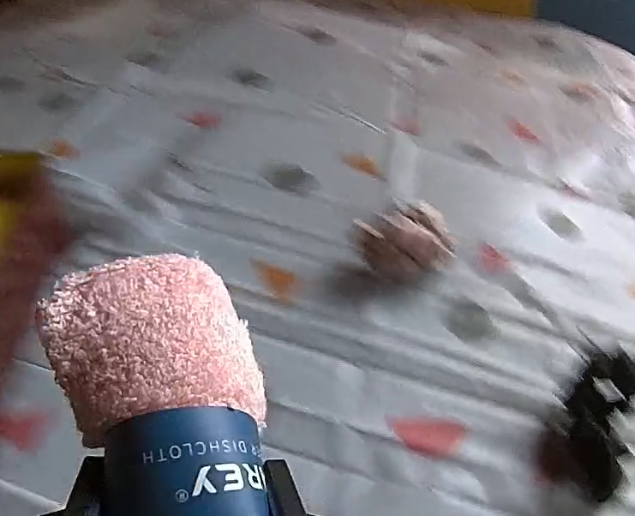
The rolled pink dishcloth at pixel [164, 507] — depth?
8.7 centimeters
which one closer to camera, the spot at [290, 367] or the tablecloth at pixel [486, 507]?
the tablecloth at pixel [486, 507]
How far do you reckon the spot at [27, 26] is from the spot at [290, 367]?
60.1 centimeters
